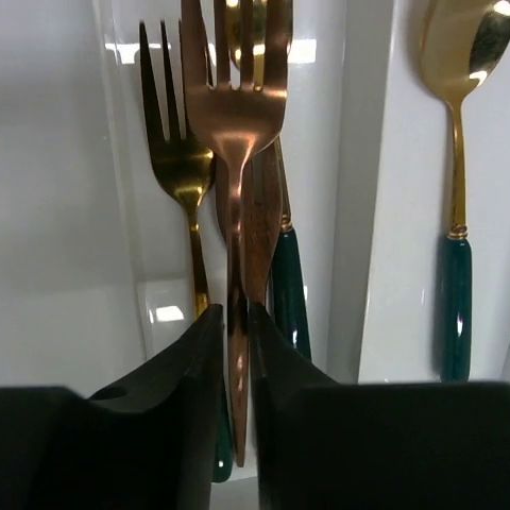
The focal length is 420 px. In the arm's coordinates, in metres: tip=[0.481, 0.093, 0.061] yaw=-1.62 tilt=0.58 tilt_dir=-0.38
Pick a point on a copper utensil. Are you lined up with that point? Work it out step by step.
Copper utensil: pixel (183, 165)
Going straight down, the gripper lands at: (236, 312)
Gap right in the picture: about -0.014 m
Gap up in the picture: about 0.050 m
Picture right, in the arm's axes = (cos(yaw), sin(yaw)) = (cos(-1.62), sin(-1.62)) = (-0.049, -0.999)
Picture up, in the arm's axes = (-sin(yaw), cos(yaw)) = (0.999, -0.049)
Move = gap right * picture right + gap up * picture up = -0.014 * (-0.049, -0.999) + 0.050 * (0.999, -0.049) = (0.051, 0.012) m
Target = tip + move = (0.481, 0.093) + (0.051, 0.012) = (0.532, 0.105) m
Distance to move = sqrt(0.051^2 + 0.012^2) = 0.052 m
Lined up (within 0.02 m)? 0.052 >= 0.02, so no
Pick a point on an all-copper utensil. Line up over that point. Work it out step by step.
All-copper utensil: pixel (240, 121)
Going straight down, the gripper lands at: (236, 312)
Gap right in the picture: about 0.000 m
Gap up in the picture: about 0.064 m
Picture right, in the arm's axes = (cos(yaw), sin(yaw)) = (cos(-1.62), sin(-1.62)) = (-0.049, -0.999)
Picture up, in the arm's axes = (-sin(yaw), cos(yaw)) = (0.999, -0.049)
Move = gap right * picture right + gap up * picture up = 0.000 * (-0.049, -0.999) + 0.064 * (0.999, -0.049) = (0.064, -0.003) m
Target = tip + move = (0.481, 0.093) + (0.064, -0.003) = (0.545, 0.090) m
Distance to move = sqrt(0.064^2 + (-0.003)^2) = 0.064 m
Already lined up (within 0.02 m)? 0.064 >= 0.02, so no
